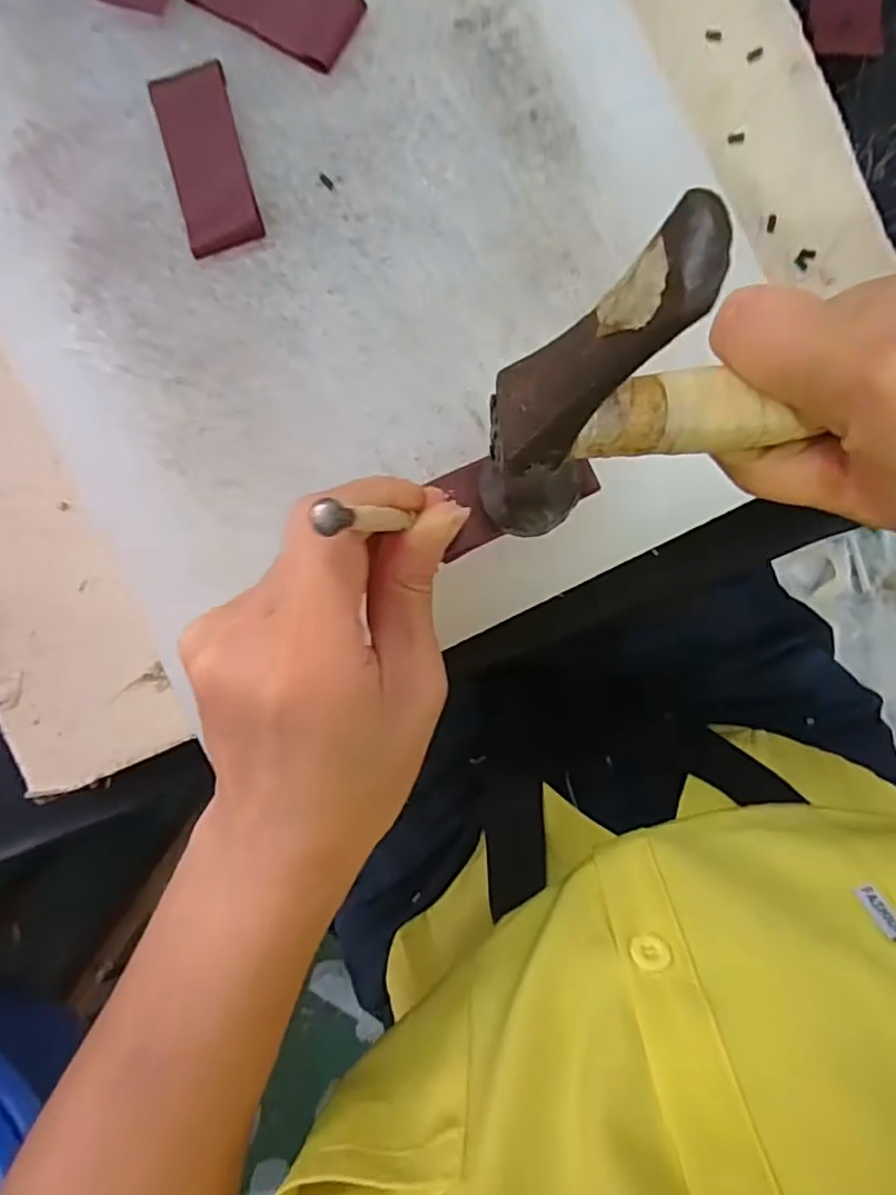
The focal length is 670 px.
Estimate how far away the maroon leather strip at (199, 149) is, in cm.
23.7
